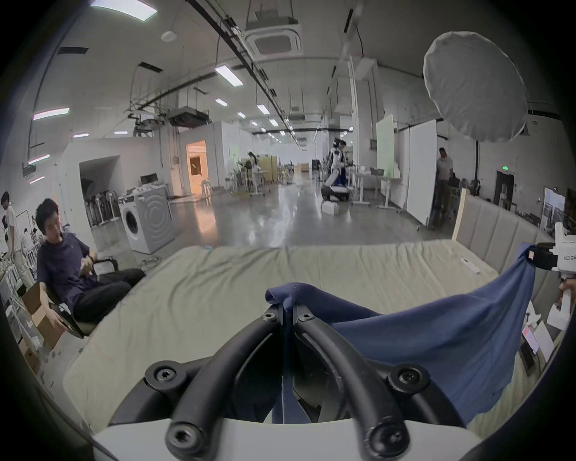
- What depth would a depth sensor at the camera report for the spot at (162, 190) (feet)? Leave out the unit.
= 6
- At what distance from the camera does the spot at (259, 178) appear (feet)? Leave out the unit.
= 20
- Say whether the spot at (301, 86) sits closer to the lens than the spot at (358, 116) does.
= No
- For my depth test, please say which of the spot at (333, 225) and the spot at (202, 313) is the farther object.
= spot at (333, 225)
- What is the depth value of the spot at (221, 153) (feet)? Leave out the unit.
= 20
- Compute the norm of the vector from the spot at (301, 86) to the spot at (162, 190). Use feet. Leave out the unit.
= 22
